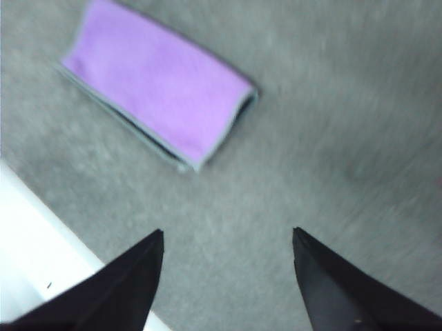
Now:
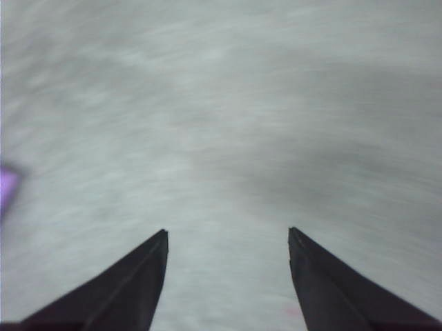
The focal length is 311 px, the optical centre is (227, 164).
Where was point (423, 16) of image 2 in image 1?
out of view
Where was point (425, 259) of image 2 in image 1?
out of view
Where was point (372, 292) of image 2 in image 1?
on the gripper
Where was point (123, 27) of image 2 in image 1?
out of view
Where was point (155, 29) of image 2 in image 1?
out of view
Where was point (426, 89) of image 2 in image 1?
out of view
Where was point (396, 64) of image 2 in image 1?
out of view
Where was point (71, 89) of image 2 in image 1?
out of view
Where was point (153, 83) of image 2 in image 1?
out of view
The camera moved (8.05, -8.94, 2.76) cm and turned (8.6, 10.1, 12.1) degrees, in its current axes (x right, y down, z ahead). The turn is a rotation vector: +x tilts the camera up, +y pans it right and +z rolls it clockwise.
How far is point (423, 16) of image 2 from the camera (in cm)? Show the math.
Match in image 1: out of view, so can't triangulate
Depth ~ 27.8 cm
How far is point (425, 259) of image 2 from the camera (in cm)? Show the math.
Match in image 1: out of view, so can't triangulate
Depth ~ 23.3 cm
